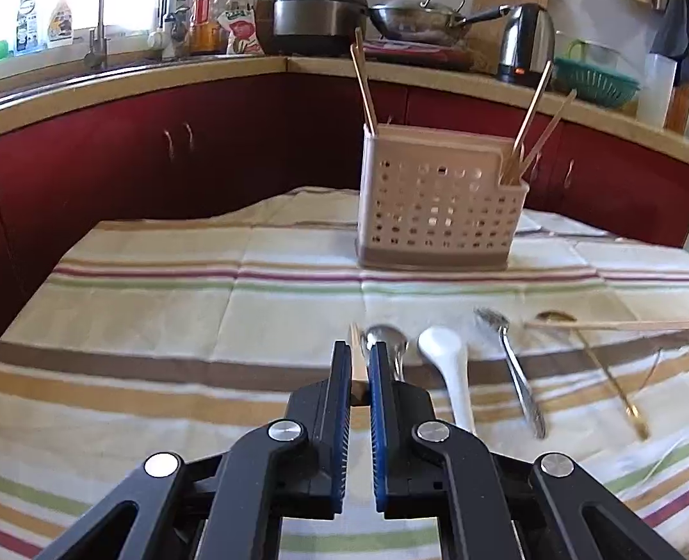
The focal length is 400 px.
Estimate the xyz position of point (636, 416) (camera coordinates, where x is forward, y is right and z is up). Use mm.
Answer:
(262, 254, -126)

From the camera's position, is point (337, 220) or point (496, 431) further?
point (337, 220)

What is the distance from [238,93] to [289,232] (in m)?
0.552

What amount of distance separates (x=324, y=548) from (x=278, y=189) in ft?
3.433

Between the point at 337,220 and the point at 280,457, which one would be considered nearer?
the point at 280,457

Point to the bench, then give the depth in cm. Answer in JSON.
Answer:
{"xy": [117, 356], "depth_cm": 29.7}

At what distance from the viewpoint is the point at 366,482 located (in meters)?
0.231

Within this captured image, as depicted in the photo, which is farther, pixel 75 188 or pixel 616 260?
pixel 75 188

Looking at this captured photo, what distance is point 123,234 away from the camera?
1.537 ft

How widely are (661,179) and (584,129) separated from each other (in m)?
0.218

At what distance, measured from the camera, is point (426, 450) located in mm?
68

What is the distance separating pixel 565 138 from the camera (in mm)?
716

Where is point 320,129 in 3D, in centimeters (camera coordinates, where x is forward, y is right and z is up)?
(101.0, -6.7, 40.4)

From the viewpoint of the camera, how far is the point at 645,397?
0.279 meters

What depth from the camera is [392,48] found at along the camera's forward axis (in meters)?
0.913

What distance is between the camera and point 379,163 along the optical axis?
0.376m

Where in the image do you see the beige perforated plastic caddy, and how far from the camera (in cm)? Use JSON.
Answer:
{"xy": [438, 202], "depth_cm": 39.7}

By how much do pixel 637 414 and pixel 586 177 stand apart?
0.648 m

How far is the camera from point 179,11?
1.019 metres
